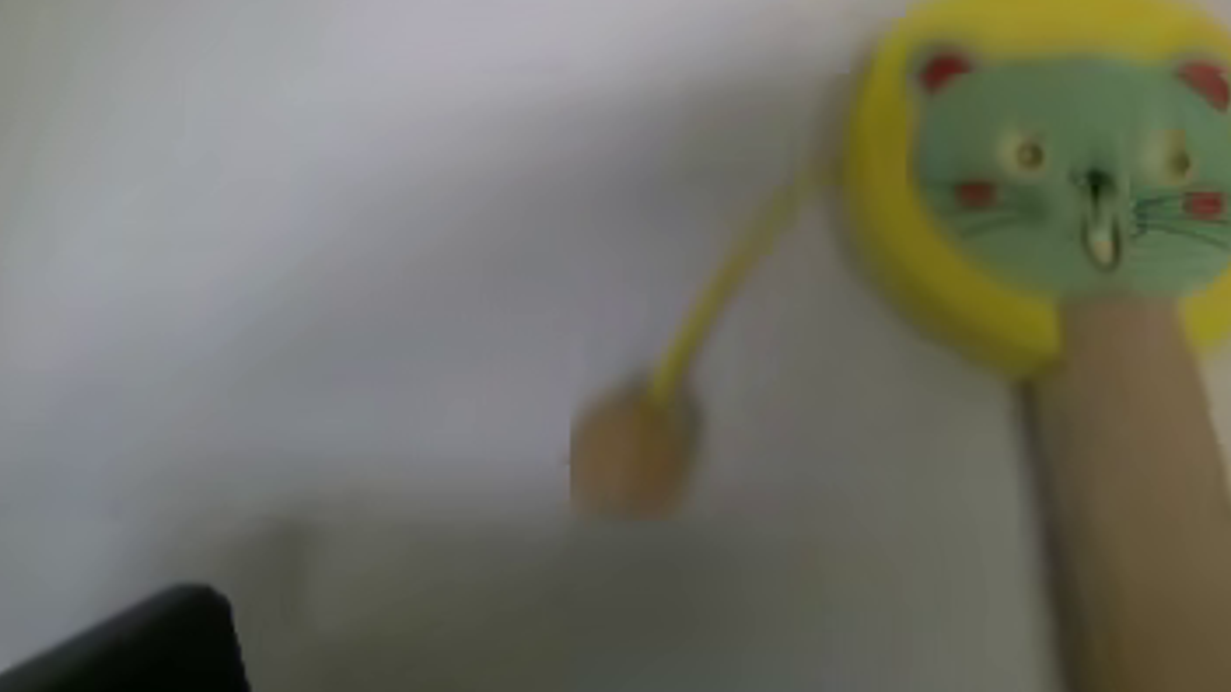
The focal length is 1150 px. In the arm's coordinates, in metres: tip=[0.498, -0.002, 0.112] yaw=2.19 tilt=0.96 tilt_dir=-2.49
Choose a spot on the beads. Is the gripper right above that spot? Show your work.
Beads: pixel (620, 449)
Where the gripper would land: (797, 641)
Offset right in the image ~ -0.019 m
Offset up in the image ~ 0.018 m
Image right, in the arm's axes = (cos(yaw), sin(yaw)) = (cos(2.19), sin(2.19)) = (-0.580, 0.814)
Image up, in the arm's axes = (-sin(yaw), cos(yaw)) = (-0.814, -0.580)
Move = offset right * image right + offset up * image up = -0.019 * (-0.580, 0.814) + 0.018 * (-0.814, -0.580) = (-0.004, -0.026) m
Target = tip + move = (0.498, -0.002) + (-0.004, -0.026) = (0.494, -0.028) m
Length of the move = sqrt((-0.004)**2 + (-0.026)**2) = 0.026 m
Lined up (within 0.02 m)? 0.026 >= 0.02, so no
